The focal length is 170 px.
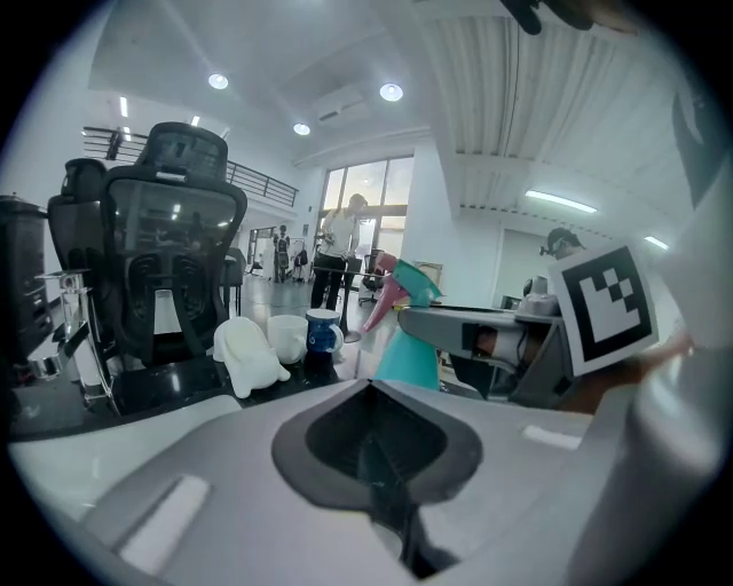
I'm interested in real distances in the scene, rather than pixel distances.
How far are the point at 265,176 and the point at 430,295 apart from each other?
703.1cm

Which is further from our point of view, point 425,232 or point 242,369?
point 425,232

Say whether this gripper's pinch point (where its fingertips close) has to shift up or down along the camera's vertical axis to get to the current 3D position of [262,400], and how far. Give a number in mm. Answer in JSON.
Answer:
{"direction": "down", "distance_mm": 110}

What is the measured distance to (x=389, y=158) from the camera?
4432mm

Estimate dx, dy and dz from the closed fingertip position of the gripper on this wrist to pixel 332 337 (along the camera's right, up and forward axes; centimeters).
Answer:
(-8.5, -4.2, 25.2)

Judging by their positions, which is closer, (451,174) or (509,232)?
(451,174)

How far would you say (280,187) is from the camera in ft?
17.369

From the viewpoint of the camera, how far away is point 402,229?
4.534 m

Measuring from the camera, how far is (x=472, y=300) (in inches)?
143.72

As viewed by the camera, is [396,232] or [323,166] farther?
[323,166]

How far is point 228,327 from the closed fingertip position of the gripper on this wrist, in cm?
29.1

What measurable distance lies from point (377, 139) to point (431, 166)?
1.714 m

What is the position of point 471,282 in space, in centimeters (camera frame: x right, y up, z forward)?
(237.0, 25.3, 363.0)

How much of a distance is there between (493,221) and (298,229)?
616.8 cm

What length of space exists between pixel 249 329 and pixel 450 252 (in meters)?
4.234

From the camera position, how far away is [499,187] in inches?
90.17

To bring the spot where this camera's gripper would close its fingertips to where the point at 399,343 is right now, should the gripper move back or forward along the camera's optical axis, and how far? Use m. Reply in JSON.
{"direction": "forward", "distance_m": 0.066}

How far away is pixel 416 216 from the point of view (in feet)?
13.209

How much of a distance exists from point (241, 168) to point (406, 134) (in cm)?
502.3

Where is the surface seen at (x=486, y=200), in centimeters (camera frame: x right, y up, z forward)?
(242.9, 190.6, 290.7)

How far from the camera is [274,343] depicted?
0.966 ft

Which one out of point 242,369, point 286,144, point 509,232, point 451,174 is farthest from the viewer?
point 286,144

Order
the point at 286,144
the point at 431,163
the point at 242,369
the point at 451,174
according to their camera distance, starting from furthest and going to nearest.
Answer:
1. the point at 286,144
2. the point at 431,163
3. the point at 451,174
4. the point at 242,369

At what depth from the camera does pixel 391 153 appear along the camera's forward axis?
426.2cm

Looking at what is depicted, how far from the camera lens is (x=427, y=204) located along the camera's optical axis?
3859 mm

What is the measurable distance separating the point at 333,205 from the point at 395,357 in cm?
645.9

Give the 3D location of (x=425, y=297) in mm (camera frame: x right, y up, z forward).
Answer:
(56, -4, 165)
